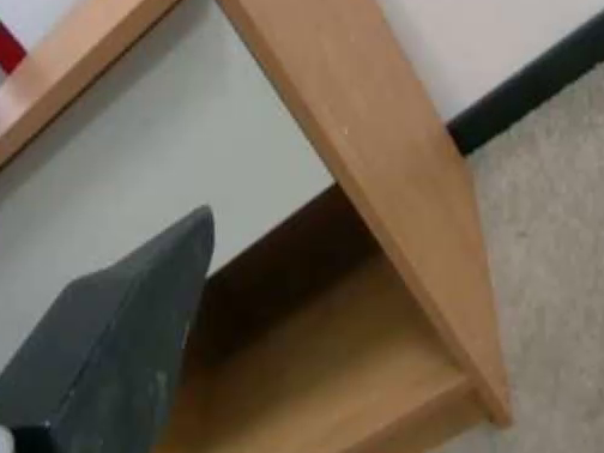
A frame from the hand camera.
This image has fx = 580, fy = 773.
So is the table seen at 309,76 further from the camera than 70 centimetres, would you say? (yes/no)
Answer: No.
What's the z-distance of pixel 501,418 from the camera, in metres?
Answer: Approx. 0.584 metres.
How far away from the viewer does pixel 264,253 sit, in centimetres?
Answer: Approx. 92.6 centimetres.
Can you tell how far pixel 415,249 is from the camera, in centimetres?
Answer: Approx. 51.3 centimetres.
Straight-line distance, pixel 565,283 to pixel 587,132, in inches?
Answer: Approx. 7.3 inches.
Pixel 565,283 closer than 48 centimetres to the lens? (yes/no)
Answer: No.
